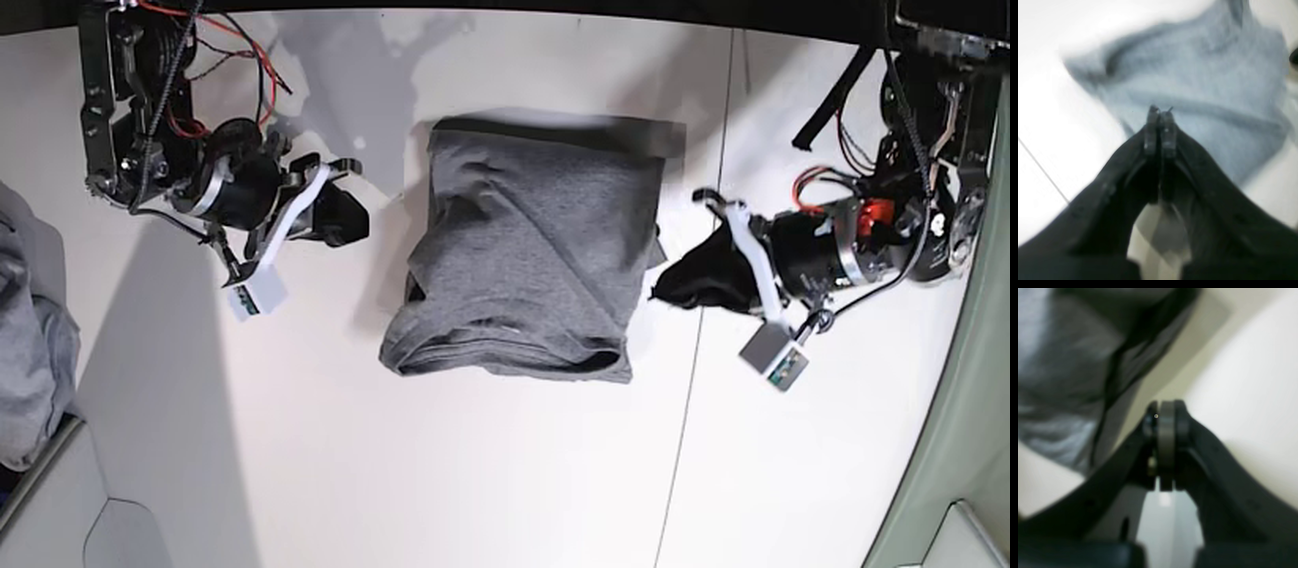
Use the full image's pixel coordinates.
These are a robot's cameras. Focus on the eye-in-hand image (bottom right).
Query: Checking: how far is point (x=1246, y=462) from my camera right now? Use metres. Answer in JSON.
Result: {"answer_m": 0.137}
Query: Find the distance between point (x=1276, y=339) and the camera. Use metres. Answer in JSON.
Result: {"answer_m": 0.129}
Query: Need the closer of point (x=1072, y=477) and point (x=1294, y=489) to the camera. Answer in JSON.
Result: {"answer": "point (x=1294, y=489)"}
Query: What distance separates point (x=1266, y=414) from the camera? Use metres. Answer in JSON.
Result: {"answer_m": 0.131}
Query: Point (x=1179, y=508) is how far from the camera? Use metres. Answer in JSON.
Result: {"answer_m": 0.159}
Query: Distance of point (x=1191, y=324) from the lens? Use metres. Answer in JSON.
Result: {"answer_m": 0.155}
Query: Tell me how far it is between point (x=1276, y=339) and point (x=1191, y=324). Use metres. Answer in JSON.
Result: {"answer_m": 0.059}
